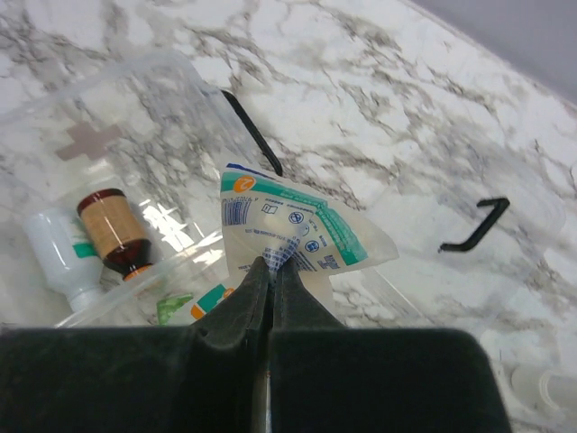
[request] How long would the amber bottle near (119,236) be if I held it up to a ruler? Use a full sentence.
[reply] In the real world, the longest dimension of the amber bottle near (119,236) is about 9 cm.
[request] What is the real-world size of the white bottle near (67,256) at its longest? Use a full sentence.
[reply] Judging from the image, the white bottle near (67,256) is about 9 cm long.
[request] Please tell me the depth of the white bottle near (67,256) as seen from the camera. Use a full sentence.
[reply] In this image, the depth of the white bottle near (67,256) is roughly 31 cm.
